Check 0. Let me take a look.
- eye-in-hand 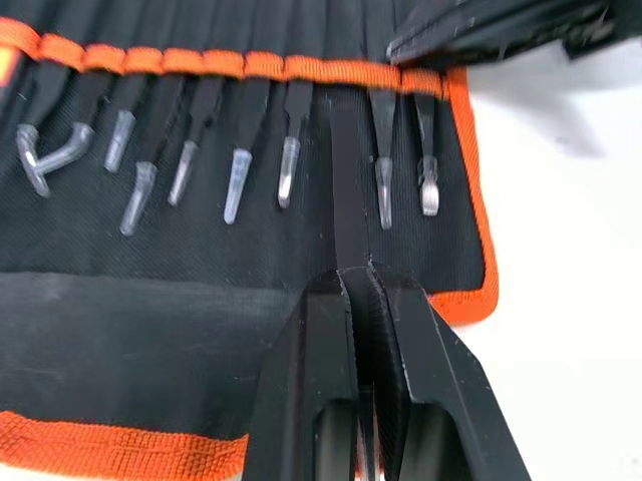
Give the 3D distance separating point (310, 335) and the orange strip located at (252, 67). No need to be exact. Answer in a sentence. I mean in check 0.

The direct distance between point (310, 335) and the orange strip located at (252, 67) works out to 126 mm.

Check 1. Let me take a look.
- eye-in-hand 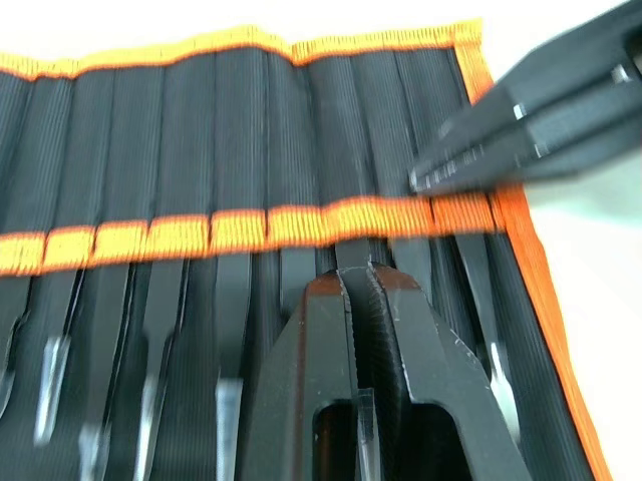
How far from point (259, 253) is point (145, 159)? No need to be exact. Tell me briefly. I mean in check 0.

From point (145, 159) to point (259, 253) it is 55 mm.

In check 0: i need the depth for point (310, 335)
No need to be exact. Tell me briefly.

The camera is separated from point (310, 335) by 67 mm.

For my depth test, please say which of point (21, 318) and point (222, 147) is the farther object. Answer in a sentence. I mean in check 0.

Comparing point (222, 147) and point (21, 318), the more distant object is point (222, 147).

